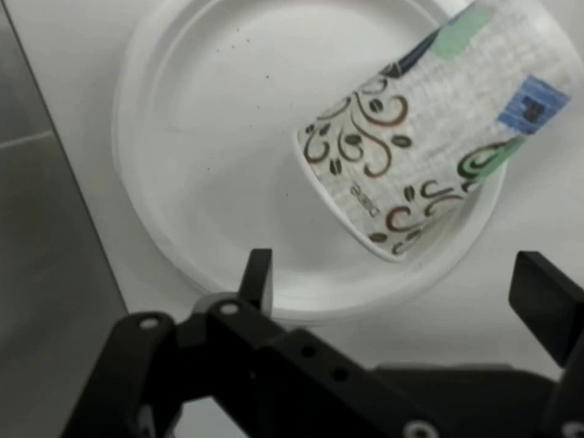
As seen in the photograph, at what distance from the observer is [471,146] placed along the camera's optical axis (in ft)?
0.609

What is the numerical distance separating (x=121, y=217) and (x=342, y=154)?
0.170 metres

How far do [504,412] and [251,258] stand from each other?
8.7 cm

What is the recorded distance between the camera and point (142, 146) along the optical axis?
0.260 metres

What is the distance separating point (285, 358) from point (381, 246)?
0.123m

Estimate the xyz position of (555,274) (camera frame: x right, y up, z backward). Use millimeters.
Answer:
(80, -17, -134)

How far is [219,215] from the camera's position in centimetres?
28.7

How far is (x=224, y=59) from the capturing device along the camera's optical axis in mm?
252

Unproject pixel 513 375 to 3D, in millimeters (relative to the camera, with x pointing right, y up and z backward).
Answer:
(47, -33, -93)

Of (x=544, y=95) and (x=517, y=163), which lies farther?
(x=517, y=163)

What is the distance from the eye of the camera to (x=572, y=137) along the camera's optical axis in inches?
10.21

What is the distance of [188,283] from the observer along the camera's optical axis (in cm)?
31.1

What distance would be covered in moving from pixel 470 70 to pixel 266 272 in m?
0.119

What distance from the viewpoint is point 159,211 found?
274 millimetres

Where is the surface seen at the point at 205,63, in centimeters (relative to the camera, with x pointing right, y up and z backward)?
(-4.8, 8.7, -25.2)

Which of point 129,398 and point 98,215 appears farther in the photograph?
point 98,215

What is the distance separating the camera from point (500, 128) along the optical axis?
0.600ft

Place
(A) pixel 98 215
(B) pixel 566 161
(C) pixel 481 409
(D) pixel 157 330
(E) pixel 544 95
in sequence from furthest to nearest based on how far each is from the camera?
(A) pixel 98 215 → (B) pixel 566 161 → (E) pixel 544 95 → (D) pixel 157 330 → (C) pixel 481 409

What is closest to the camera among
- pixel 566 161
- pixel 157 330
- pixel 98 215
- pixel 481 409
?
pixel 481 409

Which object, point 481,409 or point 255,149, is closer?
point 481,409

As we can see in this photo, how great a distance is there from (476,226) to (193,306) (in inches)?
7.77

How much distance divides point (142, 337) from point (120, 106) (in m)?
0.183

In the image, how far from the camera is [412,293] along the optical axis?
0.289 meters
